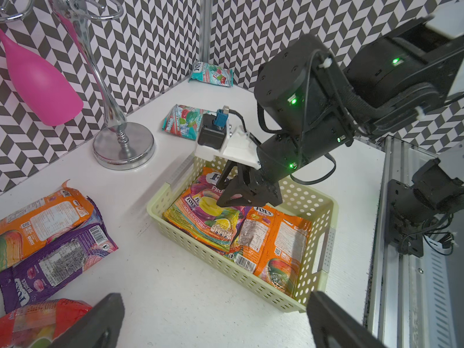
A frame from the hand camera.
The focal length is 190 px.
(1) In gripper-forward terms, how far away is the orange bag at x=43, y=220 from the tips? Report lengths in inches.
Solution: 8.4 inches
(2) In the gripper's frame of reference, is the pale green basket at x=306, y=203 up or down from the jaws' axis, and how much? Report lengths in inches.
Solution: 4.6 inches down
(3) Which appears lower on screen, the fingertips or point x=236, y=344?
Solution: point x=236, y=344
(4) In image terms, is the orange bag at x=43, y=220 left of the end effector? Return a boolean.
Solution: true
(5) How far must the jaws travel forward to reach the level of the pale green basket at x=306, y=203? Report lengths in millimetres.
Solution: 271 millimetres
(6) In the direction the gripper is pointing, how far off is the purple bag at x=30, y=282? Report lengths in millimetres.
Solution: 146 millimetres
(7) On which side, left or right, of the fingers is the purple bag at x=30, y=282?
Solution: left
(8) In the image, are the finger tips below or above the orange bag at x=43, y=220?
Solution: below
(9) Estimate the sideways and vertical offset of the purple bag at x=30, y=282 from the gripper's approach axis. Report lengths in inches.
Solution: 10.8 inches left, then 6.9 inches down
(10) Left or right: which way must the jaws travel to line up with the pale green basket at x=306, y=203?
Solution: right
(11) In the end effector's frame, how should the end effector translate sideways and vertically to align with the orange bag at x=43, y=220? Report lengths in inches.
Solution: 11.0 inches left, then 4.5 inches down
